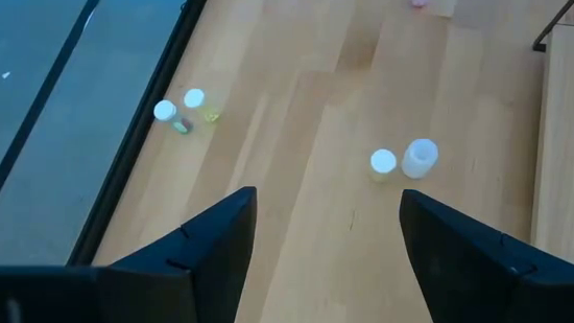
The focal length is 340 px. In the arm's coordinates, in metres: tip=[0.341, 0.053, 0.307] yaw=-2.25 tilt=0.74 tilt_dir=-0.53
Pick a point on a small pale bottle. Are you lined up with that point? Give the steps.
Small pale bottle: at (195, 96)
Going straight down, the gripper lands at: (345, 260)
Offset right in the picture ≈ -0.180 m
Offset up in the picture ≈ 0.197 m
Picture right, in the arm's axes = (cos(yaw), sin(yaw)) = (cos(-2.25), sin(-2.25)) = (-0.628, -0.778)
Picture up, in the arm's axes = (-sin(yaw), cos(yaw)) = (0.778, -0.628)
Move = offset right · picture right + offset up · picture up = -0.180 · (-0.628, -0.778) + 0.197 · (0.778, -0.628) = (0.266, 0.016) m
New position = tip + move = (0.341, 0.053) + (0.266, 0.016) = (0.607, 0.069) m
Length of the move = √(0.266² + 0.016²) = 0.266 m
Lined up (within 0.02 m)? 0.266 ≥ 0.02, so no
